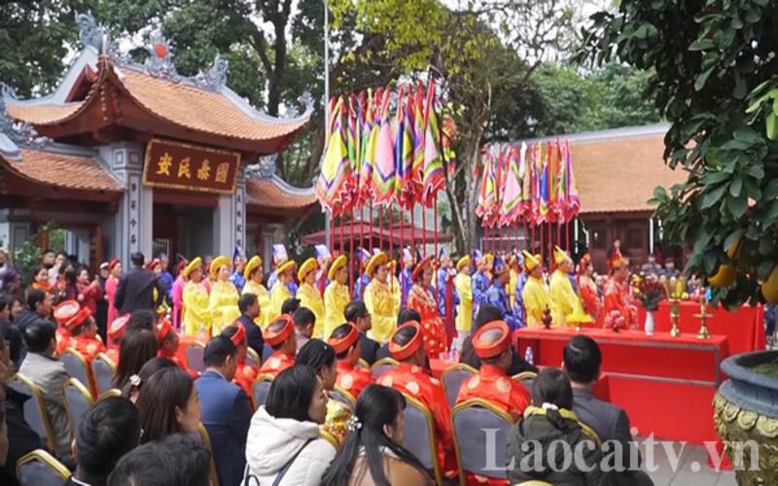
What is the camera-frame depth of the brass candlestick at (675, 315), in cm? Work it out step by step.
Edge pixels: (675, 298), (675, 337)
True span parallel to the image plane: about 34.2 cm
Span in pixels = 337 - 298 = 39 px
Focal length: about 690 px
Depth = focal length * true span / span in pixels = 690 * 34.2 / 39 = 605.1 cm
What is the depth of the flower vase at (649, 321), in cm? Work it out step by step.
Edge pixels: (649, 310), (649, 335)
True span parallel to the image plane: about 21.5 cm
Span in pixels = 335 - 310 = 25 px
Depth = focal length * true span / span in pixels = 690 * 21.5 / 25 = 593.4 cm
